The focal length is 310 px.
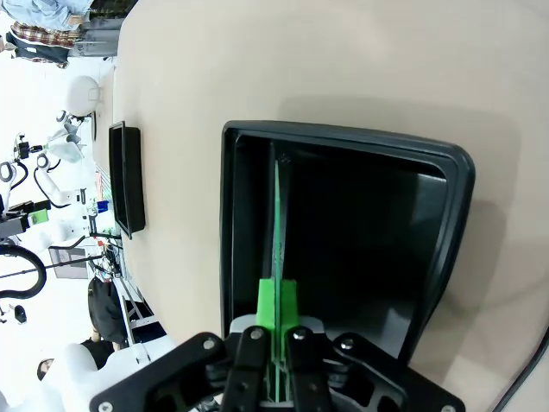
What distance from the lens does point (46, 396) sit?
0.45m

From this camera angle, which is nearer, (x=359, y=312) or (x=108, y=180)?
(x=359, y=312)

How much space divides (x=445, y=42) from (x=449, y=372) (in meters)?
0.15

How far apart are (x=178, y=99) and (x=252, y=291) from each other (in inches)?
8.66

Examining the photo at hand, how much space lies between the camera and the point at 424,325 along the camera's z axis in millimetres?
97

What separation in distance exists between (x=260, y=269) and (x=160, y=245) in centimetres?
26.2

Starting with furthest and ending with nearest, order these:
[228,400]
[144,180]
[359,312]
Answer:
[144,180]
[359,312]
[228,400]

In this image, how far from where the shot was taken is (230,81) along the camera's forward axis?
227 mm

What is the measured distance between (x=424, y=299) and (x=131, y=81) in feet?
1.79

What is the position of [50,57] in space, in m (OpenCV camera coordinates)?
(-1.677, -1.130, 1.689)

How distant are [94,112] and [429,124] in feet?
7.93

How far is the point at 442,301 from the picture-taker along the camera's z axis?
0.12 meters

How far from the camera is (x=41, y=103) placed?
7.397ft

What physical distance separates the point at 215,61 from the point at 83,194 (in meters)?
2.39

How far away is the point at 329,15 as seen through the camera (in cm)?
14.3

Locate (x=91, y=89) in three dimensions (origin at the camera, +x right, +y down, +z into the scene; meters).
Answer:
(-1.140, -0.734, 1.596)

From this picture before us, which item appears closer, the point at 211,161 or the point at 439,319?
the point at 439,319

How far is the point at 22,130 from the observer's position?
2.17 m

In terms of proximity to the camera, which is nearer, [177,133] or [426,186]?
[426,186]

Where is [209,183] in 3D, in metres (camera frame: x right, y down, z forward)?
(-0.058, -0.020, 0.273)

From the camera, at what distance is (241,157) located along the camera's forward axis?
0.18 metres

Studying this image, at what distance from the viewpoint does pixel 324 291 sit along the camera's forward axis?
0.17 metres

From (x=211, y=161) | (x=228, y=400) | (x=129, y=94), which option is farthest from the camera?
(x=129, y=94)
